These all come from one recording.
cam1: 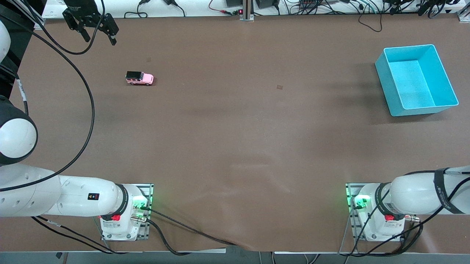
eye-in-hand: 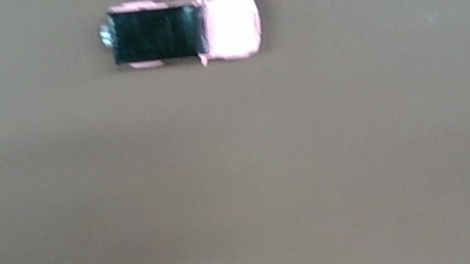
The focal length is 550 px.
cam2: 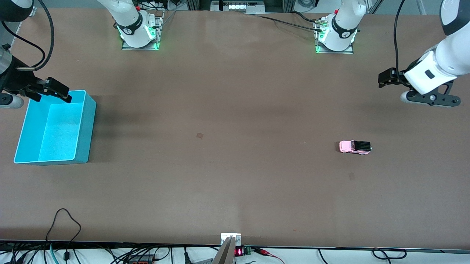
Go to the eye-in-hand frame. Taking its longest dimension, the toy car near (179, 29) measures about 13.8 cm.
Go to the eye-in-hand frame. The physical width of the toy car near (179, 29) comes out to 4.6 cm.
